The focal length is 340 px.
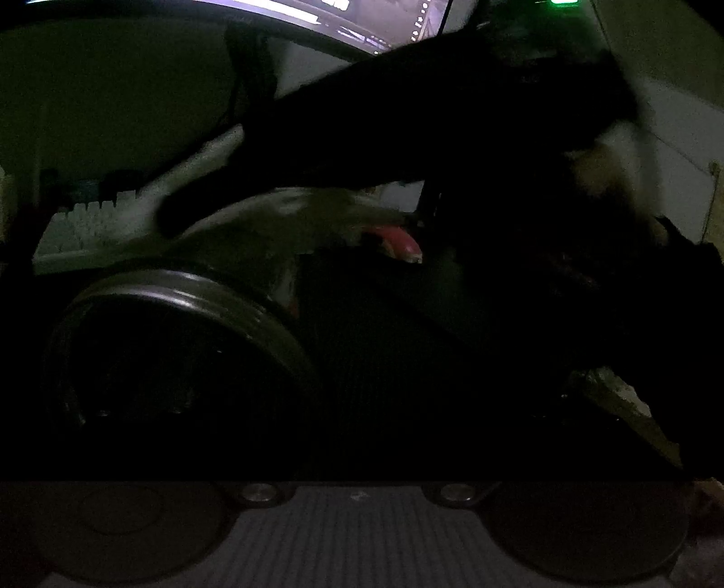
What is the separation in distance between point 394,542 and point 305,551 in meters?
0.016

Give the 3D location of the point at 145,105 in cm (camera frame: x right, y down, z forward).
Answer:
(-39.5, -36.5, 43.3)

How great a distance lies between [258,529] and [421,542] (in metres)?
0.030

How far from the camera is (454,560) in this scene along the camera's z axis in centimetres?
4.2

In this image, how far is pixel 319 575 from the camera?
0.131 feet

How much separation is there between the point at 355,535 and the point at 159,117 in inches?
26.73

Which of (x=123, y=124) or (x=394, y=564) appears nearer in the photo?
(x=394, y=564)

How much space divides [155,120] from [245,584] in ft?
2.227

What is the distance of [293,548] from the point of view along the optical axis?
0.150 feet

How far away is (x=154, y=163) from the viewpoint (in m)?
0.500

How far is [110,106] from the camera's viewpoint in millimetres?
389

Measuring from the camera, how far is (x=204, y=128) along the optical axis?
1.743 ft

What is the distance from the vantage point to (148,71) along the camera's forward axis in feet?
1.314

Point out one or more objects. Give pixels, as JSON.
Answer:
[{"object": "lit monitor", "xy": [339, 17]}, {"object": "white tissue", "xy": [186, 172]}, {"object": "round dark container", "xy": [181, 343]}, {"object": "pale keyboard", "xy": [85, 226]}]

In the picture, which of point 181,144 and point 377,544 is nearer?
point 377,544

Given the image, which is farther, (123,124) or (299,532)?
(123,124)

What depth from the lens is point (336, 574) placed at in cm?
4.0

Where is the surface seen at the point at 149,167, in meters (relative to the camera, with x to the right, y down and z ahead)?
(-0.398, -0.260, 0.495)
